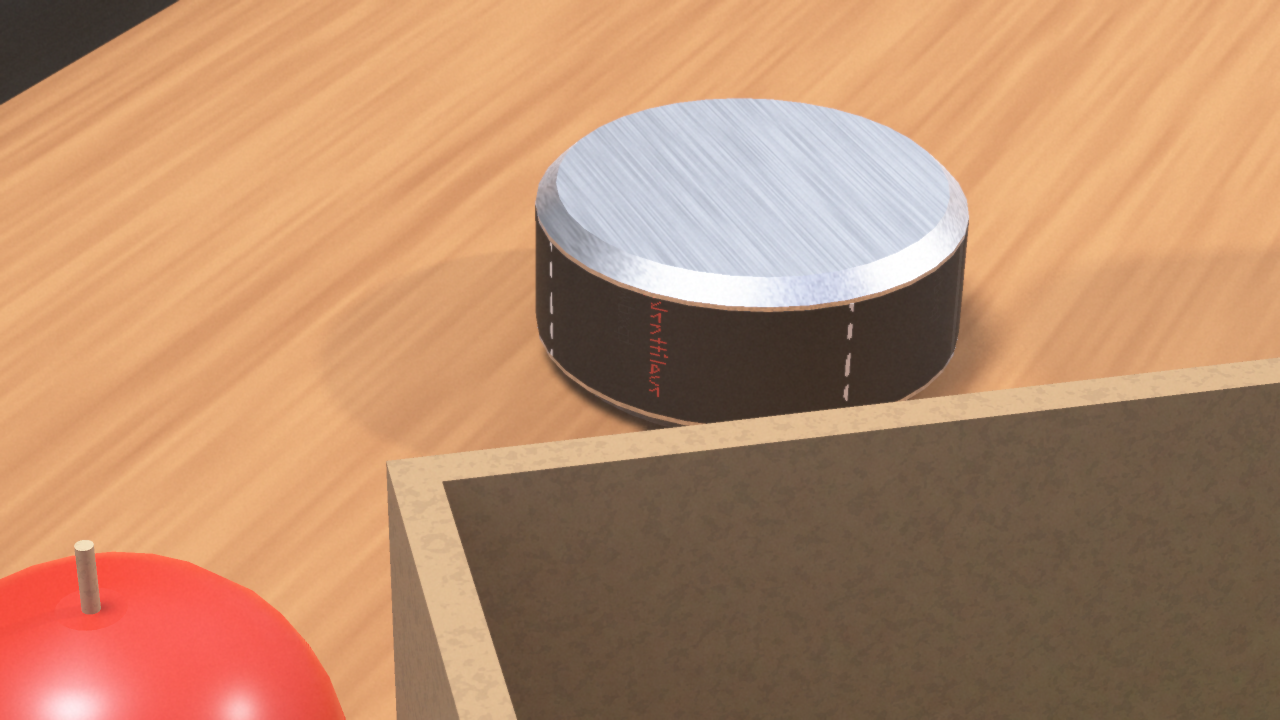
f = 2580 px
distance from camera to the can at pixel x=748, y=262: 47.8cm.
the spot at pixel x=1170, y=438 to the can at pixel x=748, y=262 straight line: 20.3cm.
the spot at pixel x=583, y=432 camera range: 49.2cm.
